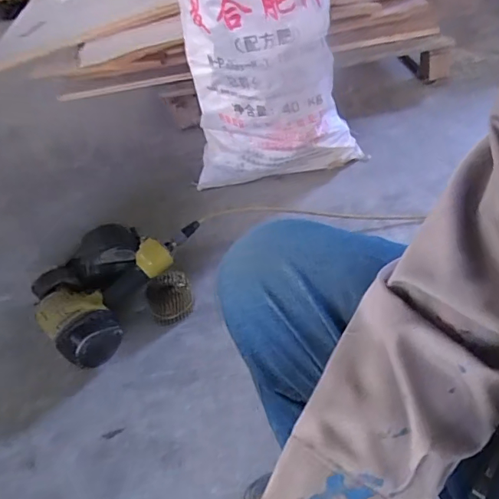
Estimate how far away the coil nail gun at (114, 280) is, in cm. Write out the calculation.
Endpoints: (36, 319), (200, 224)
Real size ≈ 41.3 cm
Apparent size = sqrt((200 - 36)^2 + (319 - 224)^2) = 190 px
Focal length ≈ 470 px
Distance from the camera = focal length * real size / apparent size = 470 * 41.3 / 190 = 102.2 cm
